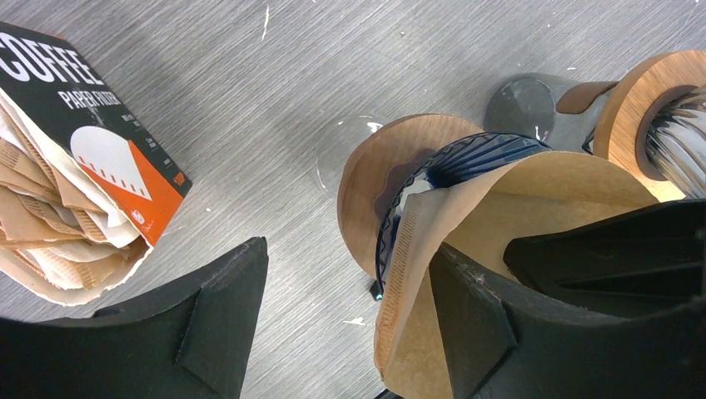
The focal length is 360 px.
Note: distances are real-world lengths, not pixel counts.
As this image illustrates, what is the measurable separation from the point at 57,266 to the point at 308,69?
0.217 meters

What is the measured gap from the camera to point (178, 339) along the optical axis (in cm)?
7.4

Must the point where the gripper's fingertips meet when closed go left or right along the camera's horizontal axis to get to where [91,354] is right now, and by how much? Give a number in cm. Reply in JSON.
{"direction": "left", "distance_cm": 3.4}

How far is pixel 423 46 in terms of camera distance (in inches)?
12.41

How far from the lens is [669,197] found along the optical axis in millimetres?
238

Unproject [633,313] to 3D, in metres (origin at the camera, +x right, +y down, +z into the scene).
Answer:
(0.090, 0.036, 0.114)

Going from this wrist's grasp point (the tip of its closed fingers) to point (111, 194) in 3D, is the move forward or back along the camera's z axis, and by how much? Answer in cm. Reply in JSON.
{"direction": "forward", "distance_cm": 2.6}

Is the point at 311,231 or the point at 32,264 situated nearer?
the point at 32,264

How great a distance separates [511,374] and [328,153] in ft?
0.874

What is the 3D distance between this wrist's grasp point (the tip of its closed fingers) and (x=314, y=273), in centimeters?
21.2

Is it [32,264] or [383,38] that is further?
[383,38]

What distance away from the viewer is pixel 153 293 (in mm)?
88

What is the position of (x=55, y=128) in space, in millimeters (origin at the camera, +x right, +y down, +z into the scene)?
(-139, -34, 166)

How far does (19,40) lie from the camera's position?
18.5 cm

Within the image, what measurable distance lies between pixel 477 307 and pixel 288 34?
265mm

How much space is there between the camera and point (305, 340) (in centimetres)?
37.1

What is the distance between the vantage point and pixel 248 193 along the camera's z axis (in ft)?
1.030

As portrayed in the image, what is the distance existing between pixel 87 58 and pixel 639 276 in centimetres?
34.3

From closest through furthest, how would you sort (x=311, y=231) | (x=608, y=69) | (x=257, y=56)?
1. (x=257, y=56)
2. (x=311, y=231)
3. (x=608, y=69)

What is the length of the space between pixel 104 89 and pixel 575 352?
303 mm

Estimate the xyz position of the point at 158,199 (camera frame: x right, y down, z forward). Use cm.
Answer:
(-12.0, -0.1, 22.1)

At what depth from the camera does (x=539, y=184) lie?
0.145 meters

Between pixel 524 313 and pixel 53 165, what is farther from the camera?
pixel 53 165

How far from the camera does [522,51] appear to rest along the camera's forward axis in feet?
1.115

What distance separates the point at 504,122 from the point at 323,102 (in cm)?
18.1

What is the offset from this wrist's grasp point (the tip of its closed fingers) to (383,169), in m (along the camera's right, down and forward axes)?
(0.018, -0.034, 0.032)

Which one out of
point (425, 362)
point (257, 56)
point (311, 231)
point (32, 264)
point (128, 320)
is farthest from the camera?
point (311, 231)
